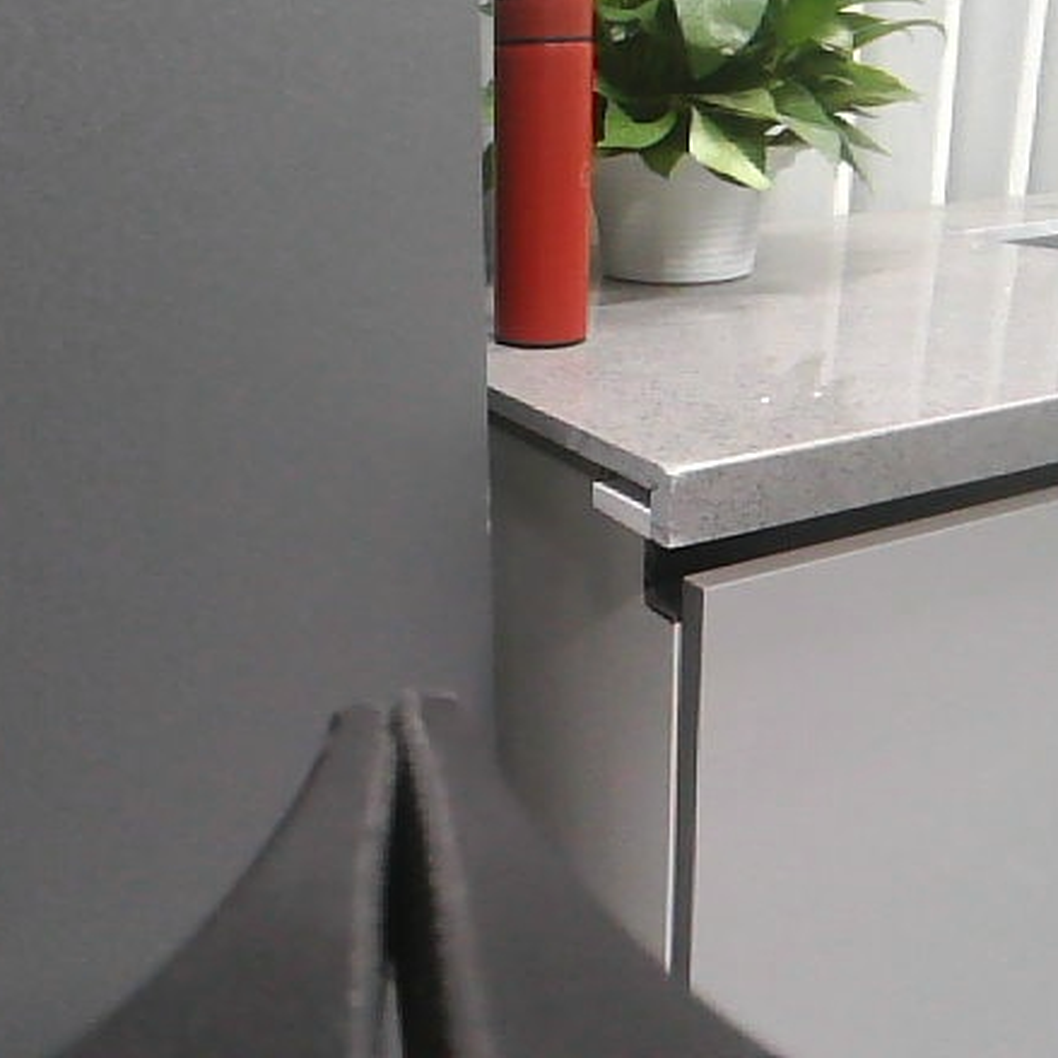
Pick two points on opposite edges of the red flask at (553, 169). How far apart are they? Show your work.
Real span ≈ 6.6 cm
Edges: (497, 169), (591, 169)
Span in pixels = 591 - 497 = 94 px
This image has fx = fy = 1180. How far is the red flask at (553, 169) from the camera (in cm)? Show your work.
Depth = focal length * real span / span in pixels = 1180 * 6.6 / 94 = 82.9 cm
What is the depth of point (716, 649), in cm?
67.2
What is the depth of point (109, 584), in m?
0.497
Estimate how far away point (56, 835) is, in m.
0.512
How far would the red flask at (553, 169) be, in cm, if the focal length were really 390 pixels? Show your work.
Depth = focal length * real span / span in pixels = 390 * 6.6 / 94 = 27.4 cm
